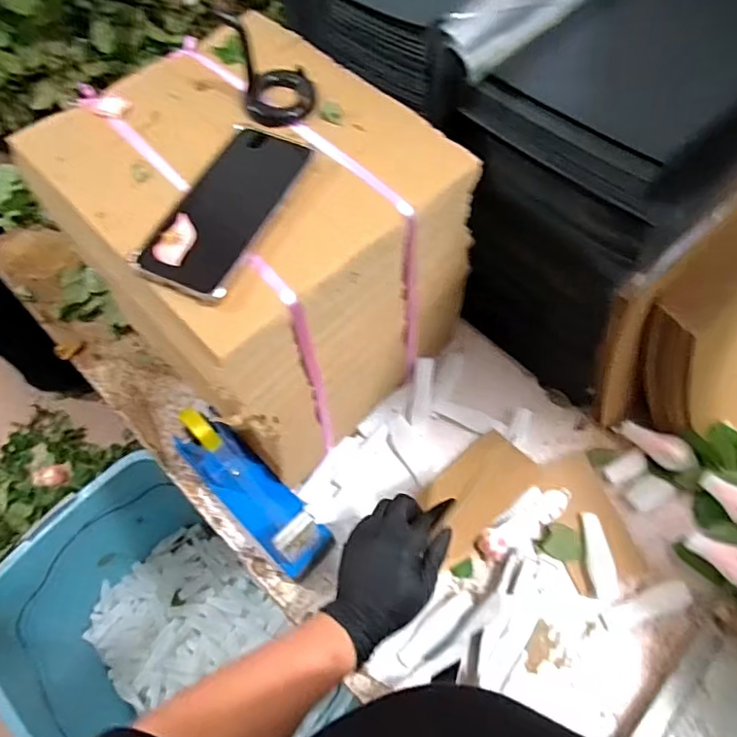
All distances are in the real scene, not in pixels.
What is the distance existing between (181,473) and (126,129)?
0.37 m

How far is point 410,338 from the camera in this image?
609 millimetres

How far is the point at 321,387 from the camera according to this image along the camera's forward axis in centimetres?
51.0

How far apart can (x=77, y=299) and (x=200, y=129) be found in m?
0.41

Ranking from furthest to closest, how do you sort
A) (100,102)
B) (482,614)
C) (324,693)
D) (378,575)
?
1. (482,614)
2. (100,102)
3. (378,575)
4. (324,693)

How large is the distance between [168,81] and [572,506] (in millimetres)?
591

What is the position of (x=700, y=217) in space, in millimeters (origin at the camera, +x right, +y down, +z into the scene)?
(308, -140, 521)

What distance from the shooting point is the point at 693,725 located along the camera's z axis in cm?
50.0

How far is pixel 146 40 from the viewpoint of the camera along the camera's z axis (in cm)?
100.2

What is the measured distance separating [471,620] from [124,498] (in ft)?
3.07

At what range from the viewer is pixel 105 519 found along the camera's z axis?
1.22m

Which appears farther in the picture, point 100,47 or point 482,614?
point 100,47

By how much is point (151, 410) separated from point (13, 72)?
0.57 metres

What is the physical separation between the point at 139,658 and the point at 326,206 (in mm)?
1190

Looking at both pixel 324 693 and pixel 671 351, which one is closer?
pixel 324 693

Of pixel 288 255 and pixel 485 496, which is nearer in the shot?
pixel 288 255

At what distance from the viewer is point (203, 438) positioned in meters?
0.54

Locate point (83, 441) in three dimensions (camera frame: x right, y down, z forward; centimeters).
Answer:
(-82.7, 21.3, 163.0)

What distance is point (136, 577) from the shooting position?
4.441 ft

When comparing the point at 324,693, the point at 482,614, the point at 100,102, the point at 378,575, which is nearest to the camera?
the point at 324,693

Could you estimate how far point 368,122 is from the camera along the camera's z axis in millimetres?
503

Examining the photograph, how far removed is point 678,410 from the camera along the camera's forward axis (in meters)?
0.61

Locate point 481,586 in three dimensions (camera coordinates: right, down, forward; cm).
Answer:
(11.8, 22.7, 58.4)
